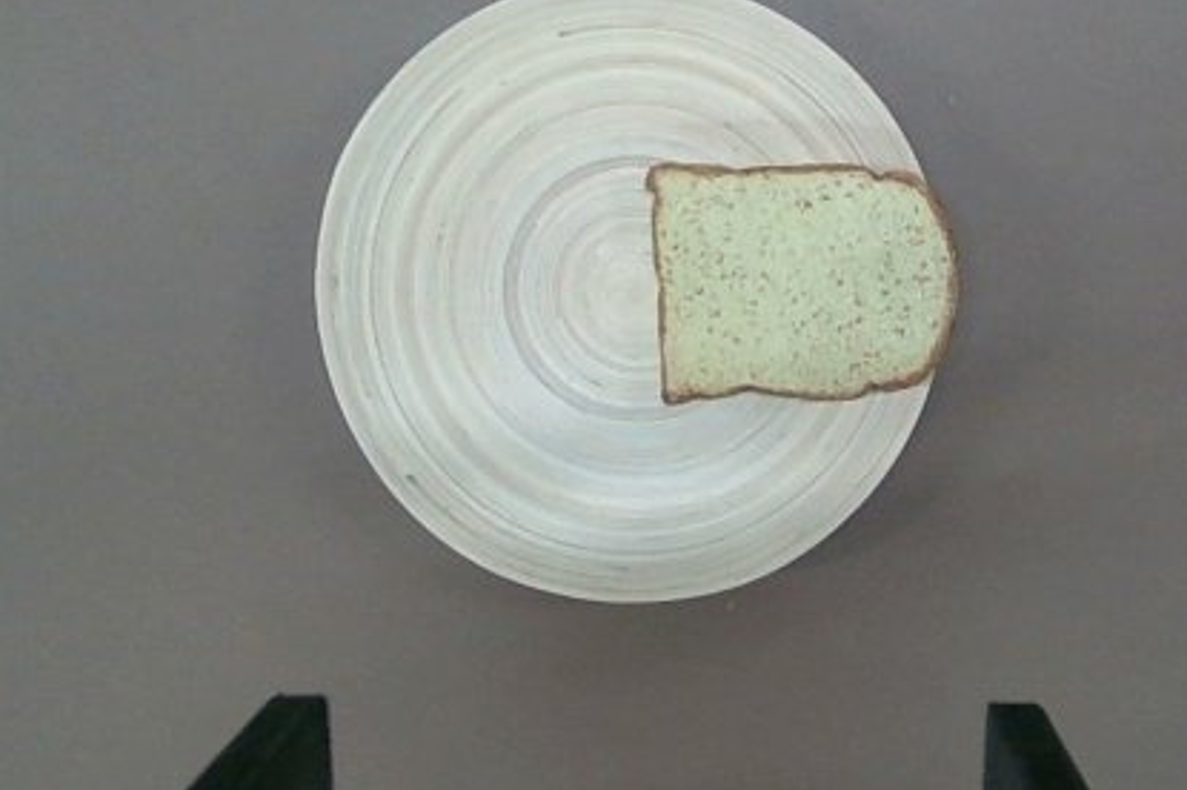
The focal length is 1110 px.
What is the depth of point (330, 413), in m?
0.566
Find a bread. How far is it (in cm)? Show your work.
Position in the image: (810, 279)
Edge pixels: (658, 283), (955, 278)
Size in pixels = √((955 - 658)² + (283 - 278)²) = 297 px
Physical size ≈ 14.0 cm
Depth = focal length · physical size / size in pixels = 1110 · 14.0 / 297 = 52.3 cm
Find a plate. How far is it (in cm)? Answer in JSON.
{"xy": [484, 247], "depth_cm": 54.3}
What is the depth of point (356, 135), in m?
0.512
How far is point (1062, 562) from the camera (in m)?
0.574
